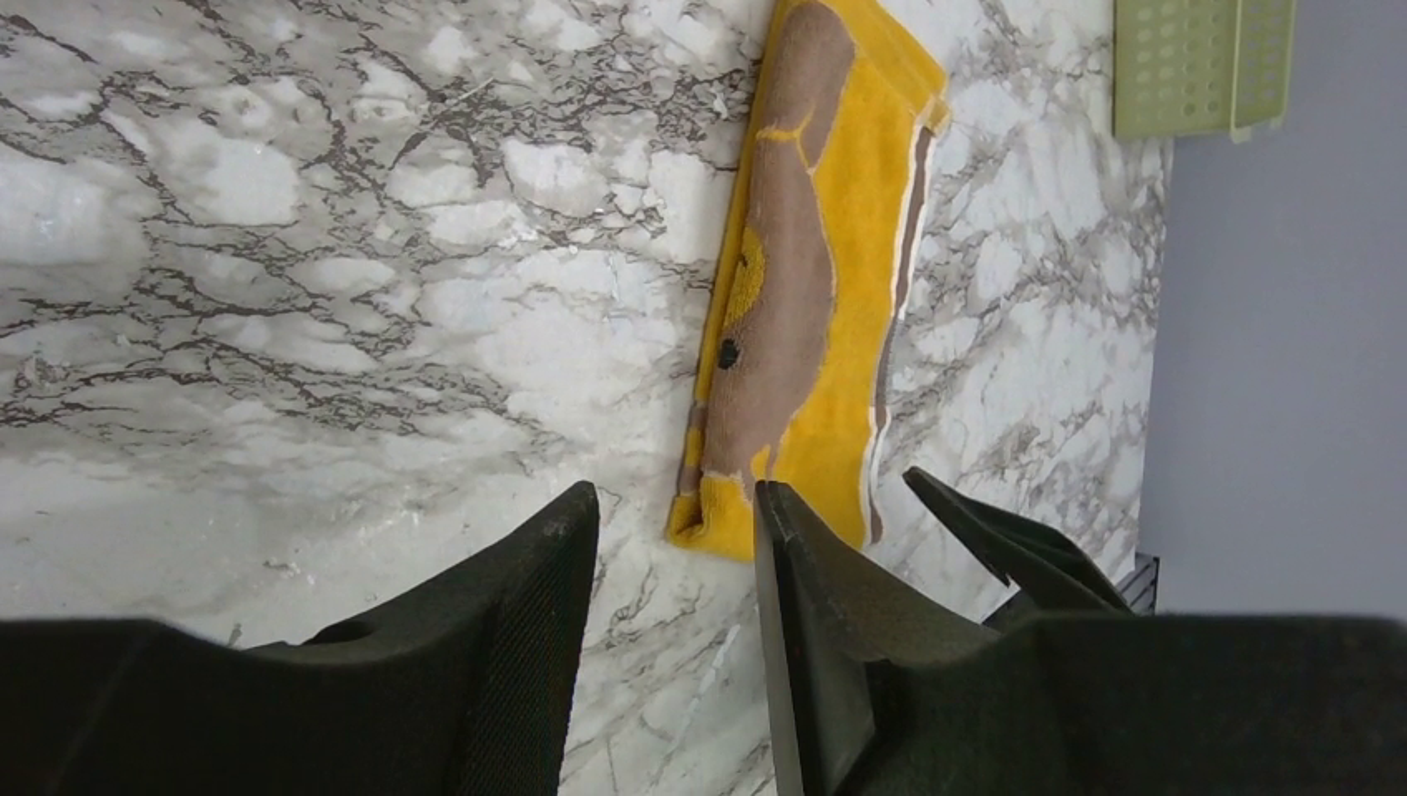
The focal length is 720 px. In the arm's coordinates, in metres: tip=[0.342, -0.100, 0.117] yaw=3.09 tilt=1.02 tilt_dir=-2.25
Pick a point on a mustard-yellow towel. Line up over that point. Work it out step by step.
Mustard-yellow towel: pixel (788, 418)
Where the gripper would land: (449, 437)
Gap right in the image ~ 0.145 m
Gap up in the image ~ -0.006 m (measured in the arm's xy plane; from this camera angle, the point appears above the landing spot)
Image right, in the arm's axes = (cos(yaw), sin(yaw)) = (cos(3.09), sin(3.09)) = (-0.999, 0.052)
Image up, in the arm's axes = (-sin(yaw), cos(yaw)) = (-0.052, -0.999)
Move = gap right * image right + gap up * image up = 0.145 * (-0.999, 0.052) + (-0.006) * (-0.052, -0.999) = (-0.145, 0.014) m
Goal = tip + move = (0.342, -0.100) + (-0.145, 0.014) = (0.197, -0.086) m
Distance to move = sqrt((-0.145)**2 + 0.014**2) = 0.146 m
Lined up already (within 0.02 m)? 0.146 >= 0.02, so no
